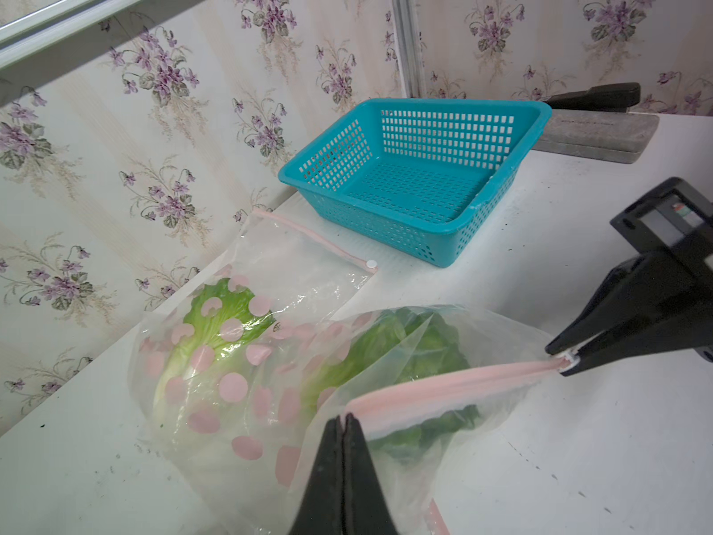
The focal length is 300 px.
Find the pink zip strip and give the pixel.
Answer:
(454, 381)

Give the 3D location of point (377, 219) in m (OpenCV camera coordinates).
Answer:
(0.027, -0.061, 0.407)

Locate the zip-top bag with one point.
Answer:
(491,343)

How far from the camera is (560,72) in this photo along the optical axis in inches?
24.01

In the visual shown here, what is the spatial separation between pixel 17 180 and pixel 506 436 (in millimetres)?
672

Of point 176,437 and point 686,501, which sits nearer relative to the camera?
point 686,501

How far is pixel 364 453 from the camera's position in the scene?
3.06 inches

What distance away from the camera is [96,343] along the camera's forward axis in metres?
0.53

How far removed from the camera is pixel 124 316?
54.5 centimetres

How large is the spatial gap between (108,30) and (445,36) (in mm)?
670

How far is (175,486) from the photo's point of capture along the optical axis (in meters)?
0.34

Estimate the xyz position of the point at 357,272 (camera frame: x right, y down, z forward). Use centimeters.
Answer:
(0.0, 0.6, 45.5)

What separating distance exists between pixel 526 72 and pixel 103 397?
97.2cm

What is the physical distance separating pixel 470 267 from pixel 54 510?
0.60m

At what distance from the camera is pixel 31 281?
438mm

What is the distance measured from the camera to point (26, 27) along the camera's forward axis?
0.33 metres

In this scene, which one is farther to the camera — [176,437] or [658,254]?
[176,437]

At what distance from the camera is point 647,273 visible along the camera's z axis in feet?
0.55

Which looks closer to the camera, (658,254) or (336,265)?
(658,254)
